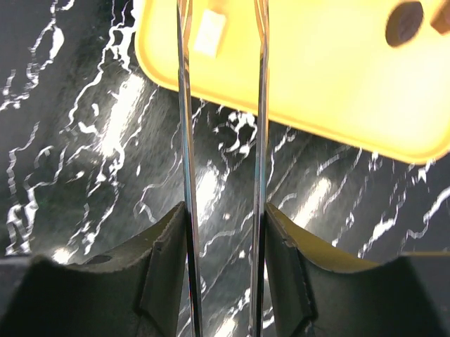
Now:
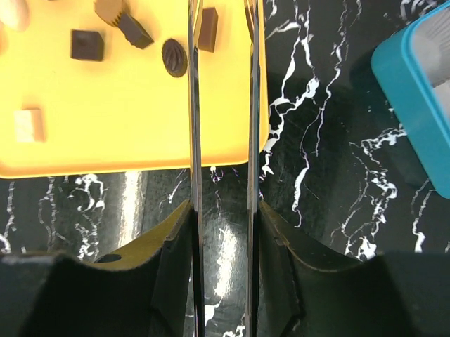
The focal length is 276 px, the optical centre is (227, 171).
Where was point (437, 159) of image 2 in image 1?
out of view
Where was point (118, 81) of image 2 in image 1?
[330, 23]
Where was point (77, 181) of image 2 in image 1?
[231, 116]
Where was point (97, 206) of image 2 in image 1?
[240, 151]
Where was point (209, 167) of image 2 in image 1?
[371, 152]
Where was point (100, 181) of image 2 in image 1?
[256, 126]
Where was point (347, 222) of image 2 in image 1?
out of view
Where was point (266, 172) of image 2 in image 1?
[420, 177]
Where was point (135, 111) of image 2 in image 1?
[331, 65]
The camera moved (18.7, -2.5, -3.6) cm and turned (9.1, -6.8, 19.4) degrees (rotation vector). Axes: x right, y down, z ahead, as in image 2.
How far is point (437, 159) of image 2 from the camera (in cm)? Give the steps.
Same point in image 1: out of view, so can't triangulate
Depth by eye ~ 25.8 cm
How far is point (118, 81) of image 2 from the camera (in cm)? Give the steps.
Same point in image 1: (330, 23)
Lens distortion: small
Corrected for the turn = (330, 23) rotated by (-9.1, 6.8, -19.4) degrees = (312, 41)
Parallax in x = 312 - 118 = 194 px
Pixels from centre = 312 - 227 = 85 px
Depth = (focal length * move right - pixels from centre * move ahead) / parallax = (276 * 18.7 - 85 * (-3.6)) / 194 = (5161.2 - (-306)) / 194 = 5467.2 / 194 = 28.2 cm
